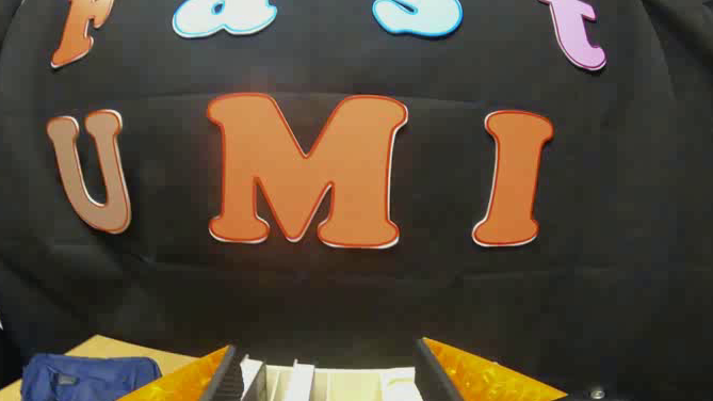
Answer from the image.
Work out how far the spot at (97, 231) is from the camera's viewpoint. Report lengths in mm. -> 580 mm
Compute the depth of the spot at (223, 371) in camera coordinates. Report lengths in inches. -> 4.3 in
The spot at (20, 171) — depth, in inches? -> 20.2 in
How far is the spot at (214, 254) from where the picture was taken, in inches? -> 23.9 in
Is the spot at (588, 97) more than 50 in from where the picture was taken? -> nope
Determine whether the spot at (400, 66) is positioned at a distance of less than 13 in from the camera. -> nope
